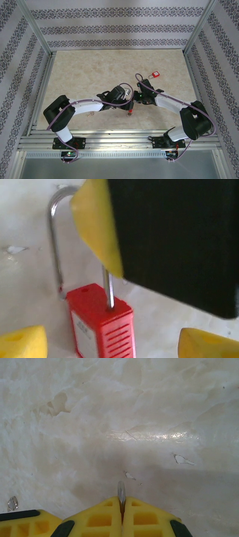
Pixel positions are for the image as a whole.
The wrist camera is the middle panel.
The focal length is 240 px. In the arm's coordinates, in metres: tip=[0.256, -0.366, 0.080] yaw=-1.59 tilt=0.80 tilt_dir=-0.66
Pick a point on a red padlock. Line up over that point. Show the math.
Red padlock: pixel (102, 337)
Spot straight below the gripper: (86, 330)
Error right in the picture ≈ 0.006 m
Error up in the picture ≈ -0.003 m
Picture right, in the arm's axes = (cos(yaw), sin(yaw)) = (cos(-1.59), sin(-1.59)) = (-0.019, -1.000)
Picture up, in the arm's axes = (-sin(yaw), cos(yaw)) = (1.000, -0.019)
Move = error right × picture right + error up × picture up = 0.006 × (-0.019, -1.000) + (-0.003) × (1.000, -0.019) = (-0.003, -0.006) m
Target = tip + move = (0.256, -0.366) + (-0.003, -0.006) = (0.253, -0.372) m
Length of the move = √((-0.003)² + (-0.006)²) = 0.007 m
Lined up to begin with (within 0.02 m)? 0.007 < 0.02, so yes
